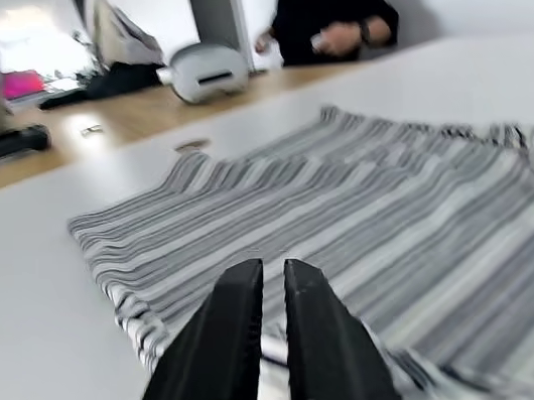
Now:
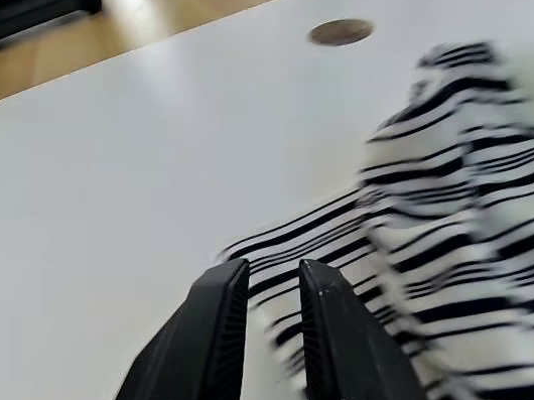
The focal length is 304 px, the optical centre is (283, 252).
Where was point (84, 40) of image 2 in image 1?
[30, 167]
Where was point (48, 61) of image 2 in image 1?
out of view
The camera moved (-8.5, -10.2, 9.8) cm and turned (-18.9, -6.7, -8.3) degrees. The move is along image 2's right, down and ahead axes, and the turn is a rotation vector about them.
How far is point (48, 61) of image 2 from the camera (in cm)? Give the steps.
In image 1: out of view, so can't triangulate
Depth ≈ 36.2 cm
